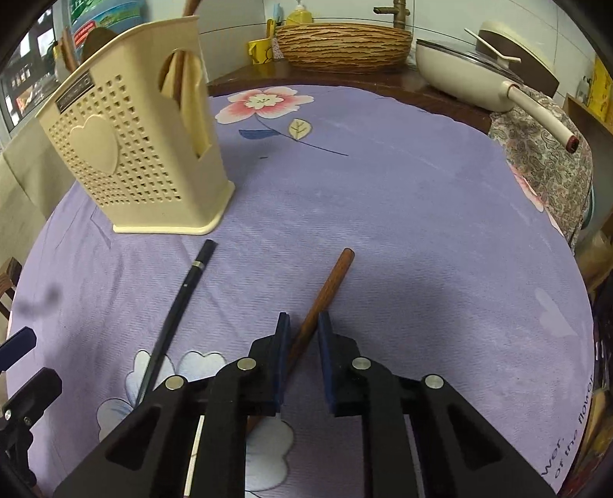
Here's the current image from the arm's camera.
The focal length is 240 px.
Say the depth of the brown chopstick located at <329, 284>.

approximately 13.5 centimetres

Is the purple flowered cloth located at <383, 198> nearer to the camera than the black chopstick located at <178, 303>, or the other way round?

the black chopstick

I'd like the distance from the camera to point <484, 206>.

approximately 15.8 centimetres

